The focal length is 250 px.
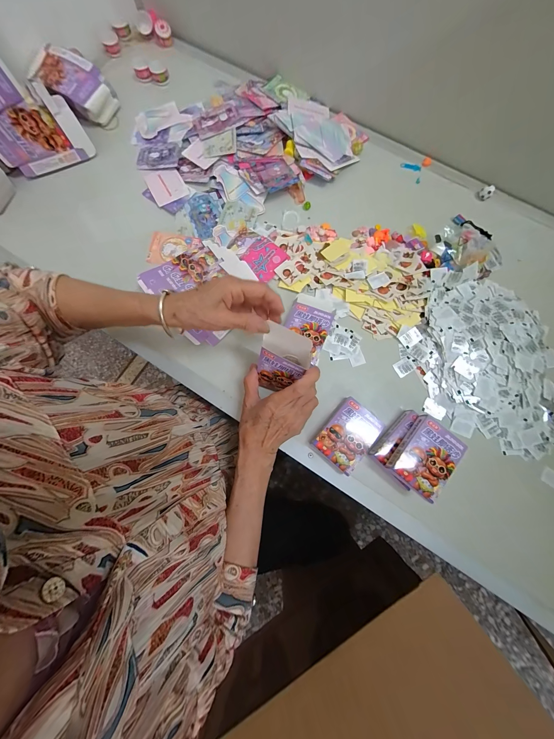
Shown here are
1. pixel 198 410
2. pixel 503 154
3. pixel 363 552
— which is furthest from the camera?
pixel 363 552

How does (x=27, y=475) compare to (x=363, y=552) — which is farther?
(x=363, y=552)

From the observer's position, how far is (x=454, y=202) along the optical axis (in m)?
0.476

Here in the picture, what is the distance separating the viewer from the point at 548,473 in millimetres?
362

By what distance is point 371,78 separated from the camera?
1.514 ft

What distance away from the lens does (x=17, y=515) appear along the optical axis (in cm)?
14.7

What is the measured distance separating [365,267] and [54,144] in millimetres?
601

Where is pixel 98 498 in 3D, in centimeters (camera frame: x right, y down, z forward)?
(-13.7, 9.9, 18.9)

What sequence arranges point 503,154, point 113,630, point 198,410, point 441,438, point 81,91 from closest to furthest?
point 113,630 < point 441,438 < point 198,410 < point 81,91 < point 503,154

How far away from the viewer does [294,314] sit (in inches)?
15.67

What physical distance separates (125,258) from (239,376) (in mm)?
415

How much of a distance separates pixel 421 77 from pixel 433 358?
52.1 centimetres

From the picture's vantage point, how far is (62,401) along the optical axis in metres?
0.206

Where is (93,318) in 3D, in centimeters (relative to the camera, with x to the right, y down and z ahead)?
(-22.1, -6.1, 30.0)

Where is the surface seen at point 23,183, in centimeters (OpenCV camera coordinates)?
(-48.4, -35.7, 47.5)

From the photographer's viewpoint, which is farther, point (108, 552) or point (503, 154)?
point (503, 154)

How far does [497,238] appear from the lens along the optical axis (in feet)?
1.492

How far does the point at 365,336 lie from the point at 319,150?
0.376 metres

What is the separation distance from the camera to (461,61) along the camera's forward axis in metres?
0.436

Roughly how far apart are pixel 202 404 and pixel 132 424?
192 mm

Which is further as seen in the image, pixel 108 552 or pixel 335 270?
pixel 335 270

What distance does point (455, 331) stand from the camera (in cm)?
38.5

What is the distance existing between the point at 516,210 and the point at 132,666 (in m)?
0.799
